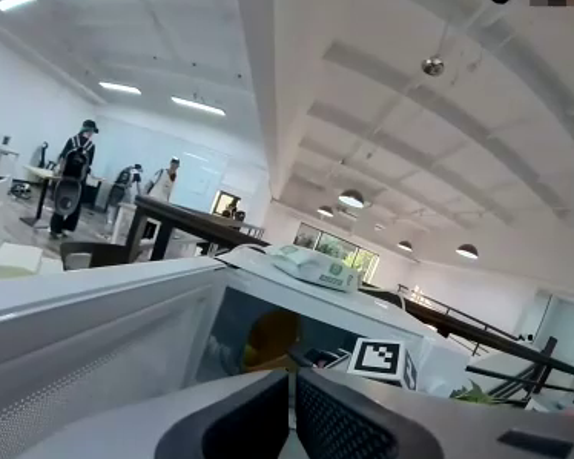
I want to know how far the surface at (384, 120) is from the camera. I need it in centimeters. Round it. 384cm
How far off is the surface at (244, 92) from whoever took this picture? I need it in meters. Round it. 4.33m
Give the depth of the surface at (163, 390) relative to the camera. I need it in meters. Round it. 0.23m
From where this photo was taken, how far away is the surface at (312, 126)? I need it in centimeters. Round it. 490cm
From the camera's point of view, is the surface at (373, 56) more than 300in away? No
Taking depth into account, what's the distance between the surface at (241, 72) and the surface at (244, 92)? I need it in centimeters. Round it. 55cm
